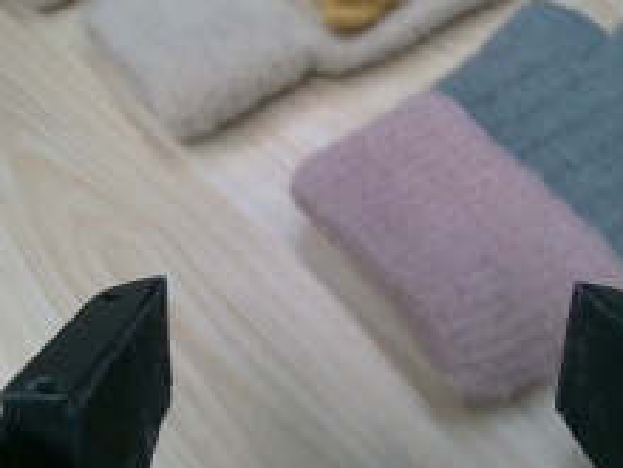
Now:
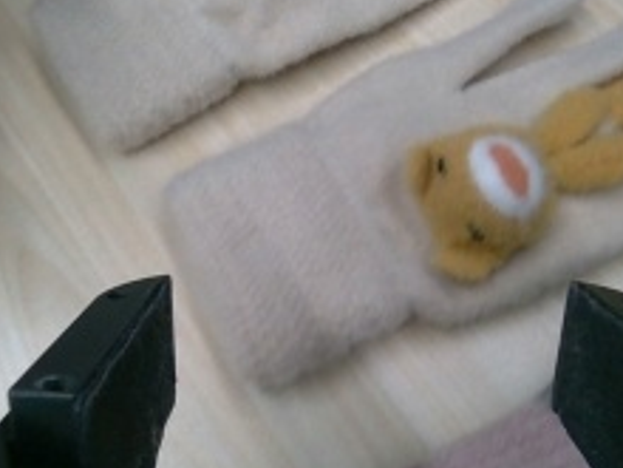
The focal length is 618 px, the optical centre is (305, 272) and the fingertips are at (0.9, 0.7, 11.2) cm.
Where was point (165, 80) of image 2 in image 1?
out of view
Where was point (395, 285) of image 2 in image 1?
[292, 37]
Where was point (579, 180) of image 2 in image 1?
out of view
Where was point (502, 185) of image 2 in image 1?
out of view
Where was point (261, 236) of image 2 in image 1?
[172, 24]
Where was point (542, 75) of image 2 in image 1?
out of view
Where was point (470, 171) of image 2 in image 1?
out of view
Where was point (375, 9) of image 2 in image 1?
out of view
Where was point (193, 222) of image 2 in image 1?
[112, 23]
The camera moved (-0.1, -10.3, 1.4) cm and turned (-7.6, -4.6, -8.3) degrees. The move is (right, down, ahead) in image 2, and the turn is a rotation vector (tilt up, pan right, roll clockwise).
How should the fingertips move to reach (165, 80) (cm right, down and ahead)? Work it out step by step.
Same point in image 1: out of view, so can't triangulate
Depth by eye ≈ 20.7 cm
Right of the camera = (x − centre x) × depth ÷ focal length = (165 − 305) × 20.7 ÷ 618 = -4.7 cm
Down from the camera = (y − centre y) × depth ÷ focal length = (80 − 272) × 20.7 ÷ 618 = -6.4 cm
Offset = (right, down, depth) − fingertips = (-4.7, -6.4, 20.7) − (0.9, 0.7, 11.2) = (-5.6, -7.1, 9.5) cm
If I closed now, would that point be between the fingertips? no
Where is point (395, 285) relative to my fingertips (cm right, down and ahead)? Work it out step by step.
Same point in image 1: (292, 37)
Lens distortion: small
Corrected for the turn = (292, 37) rotated by (7.6, 4.6, 8.3) degrees = (385, -59)
Shift in y = -59 − 285 = -344 px
Pixels from centre = -59 − 272 = -331 px
Depth = (focal length × move down − pixels from centre × move ahead) ÷ shift = (618 × (-10.3) − (-331) × 1.4) ÷ (-344) = (-6365.4 − (-463.4)) ÷ (-344) = -5902 ÷ (-344) = 17.2 cm
Right of the camera = (x − centre x) × depth ÷ focal length = (395 − 305) × 17.2 ÷ 618 = 2.5 cm
Down from the camera = (y − centre y) × depth ÷ focal length = (285 − 272) × 17.2 ÷ 618 = 0.4 cm
Offset = (right, down, depth) − fingertips = (2.5, 0.4, 17.2) − (0.9, 0.7, 11.2) = (1.6, -0.3, 6.0) cm
If I closed now, would that point be between the fingertips? no
